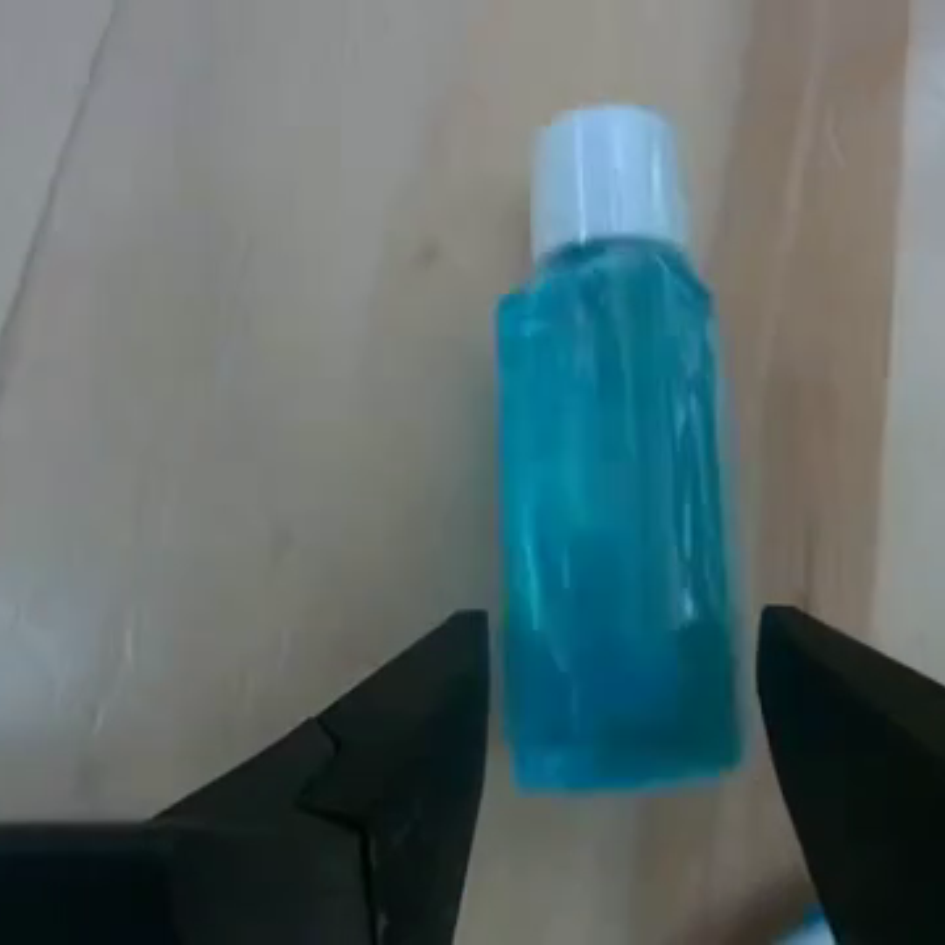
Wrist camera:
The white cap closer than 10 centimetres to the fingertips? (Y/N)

Y

